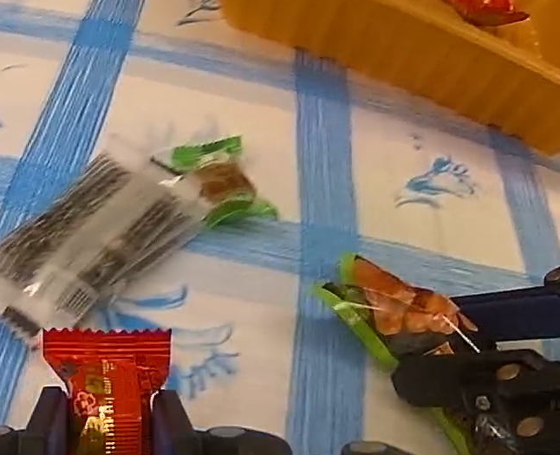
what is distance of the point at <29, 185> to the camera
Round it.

24 cm or so.

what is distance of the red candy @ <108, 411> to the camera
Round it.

14 cm or so.

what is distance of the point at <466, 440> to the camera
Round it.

21 cm or so.

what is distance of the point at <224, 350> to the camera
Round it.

22 cm or so.

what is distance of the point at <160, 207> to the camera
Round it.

23 cm or so.

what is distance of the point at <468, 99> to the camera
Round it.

35 cm or so.

